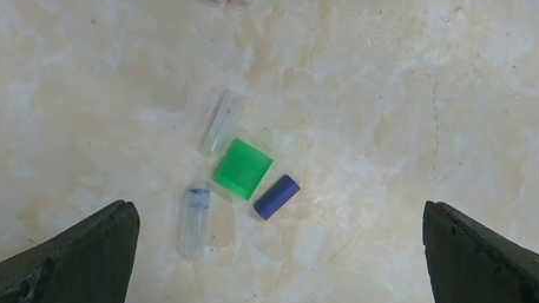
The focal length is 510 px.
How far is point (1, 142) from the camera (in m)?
0.30
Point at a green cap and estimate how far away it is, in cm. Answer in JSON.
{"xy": [243, 165], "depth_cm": 31.0}
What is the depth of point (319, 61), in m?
0.33
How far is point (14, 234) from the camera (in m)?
0.30
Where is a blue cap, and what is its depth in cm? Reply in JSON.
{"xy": [286, 186], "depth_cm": 31.8}
